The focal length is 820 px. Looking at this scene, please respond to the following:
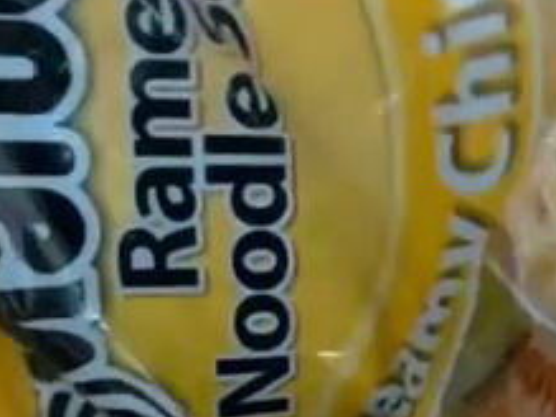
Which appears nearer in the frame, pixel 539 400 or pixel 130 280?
pixel 130 280

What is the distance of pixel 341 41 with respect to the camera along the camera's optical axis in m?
0.080

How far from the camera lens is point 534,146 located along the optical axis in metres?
0.088

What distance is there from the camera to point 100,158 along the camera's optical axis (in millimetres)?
83

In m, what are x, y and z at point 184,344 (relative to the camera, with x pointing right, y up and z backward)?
(-0.009, -0.014, -0.086)

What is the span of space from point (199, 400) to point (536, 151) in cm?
4.5

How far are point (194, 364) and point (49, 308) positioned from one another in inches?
0.57

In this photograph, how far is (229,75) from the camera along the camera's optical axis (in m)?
0.083

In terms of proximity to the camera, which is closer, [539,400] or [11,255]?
[11,255]

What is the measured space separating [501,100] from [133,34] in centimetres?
3.6

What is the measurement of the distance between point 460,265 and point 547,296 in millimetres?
17

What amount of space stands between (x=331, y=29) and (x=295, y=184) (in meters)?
0.015

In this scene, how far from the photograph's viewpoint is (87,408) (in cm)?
8.7

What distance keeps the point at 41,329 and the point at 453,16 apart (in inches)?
1.96

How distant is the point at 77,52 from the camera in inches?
3.21

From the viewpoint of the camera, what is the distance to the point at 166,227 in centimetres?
8.4

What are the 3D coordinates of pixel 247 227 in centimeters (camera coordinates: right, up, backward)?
(-0.3, -0.2, -8.5)

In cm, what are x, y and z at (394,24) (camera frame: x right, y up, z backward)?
(1.1, 1.7, -8.0)

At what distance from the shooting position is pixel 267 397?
0.089m

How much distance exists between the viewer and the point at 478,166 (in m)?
0.086

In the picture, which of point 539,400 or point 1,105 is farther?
point 539,400
